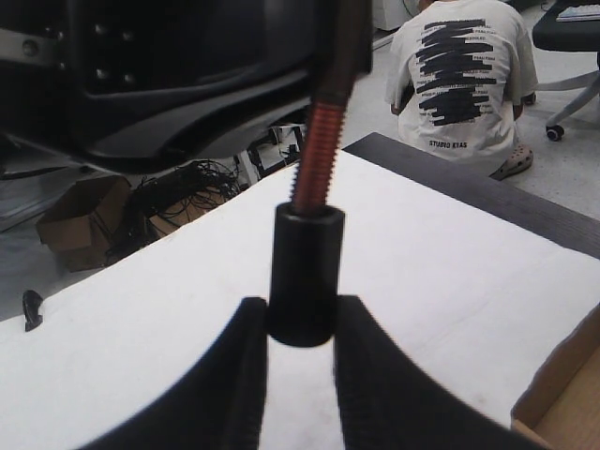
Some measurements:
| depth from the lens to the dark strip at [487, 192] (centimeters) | 59.1 |
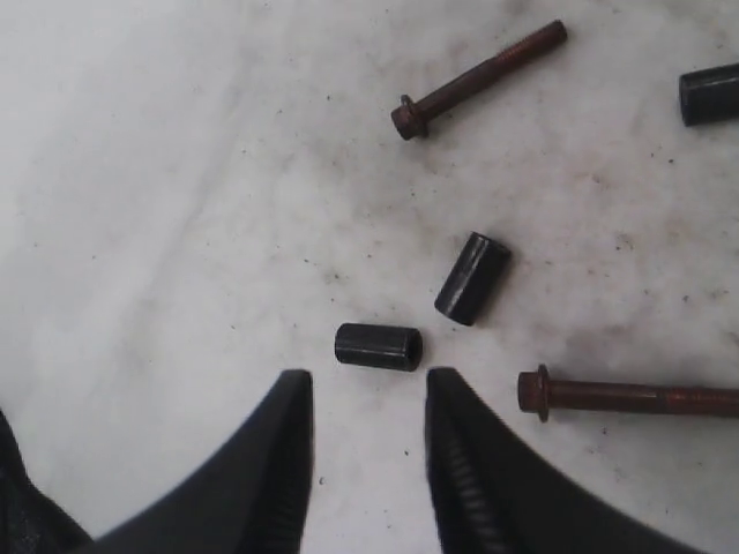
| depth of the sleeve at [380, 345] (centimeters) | 22.8 |
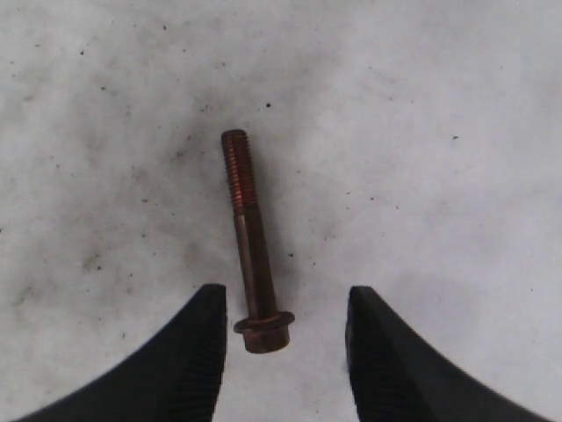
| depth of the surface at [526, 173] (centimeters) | 16.4 |
